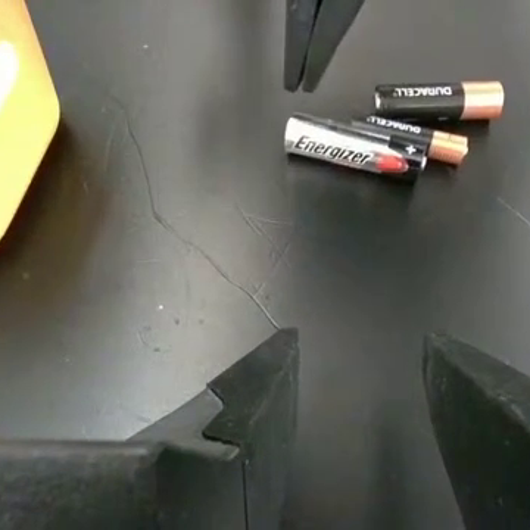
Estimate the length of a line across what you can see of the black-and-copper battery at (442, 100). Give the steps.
Actual size: about 5.2 cm
Edge pixels: (374, 100), (502, 100)
Size in pixels = 502 - 374 = 128 px
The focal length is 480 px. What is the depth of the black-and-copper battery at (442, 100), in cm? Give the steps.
Depth = focal length * actual size / size in pixels = 480 * 5.2 / 128 = 19.5 cm
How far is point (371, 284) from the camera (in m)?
0.165
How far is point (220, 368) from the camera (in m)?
0.149
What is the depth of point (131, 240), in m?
0.168
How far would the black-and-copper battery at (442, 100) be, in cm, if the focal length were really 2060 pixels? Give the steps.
Depth = focal length * actual size / size in pixels = 2060 * 5.2 / 128 = 83.7 cm
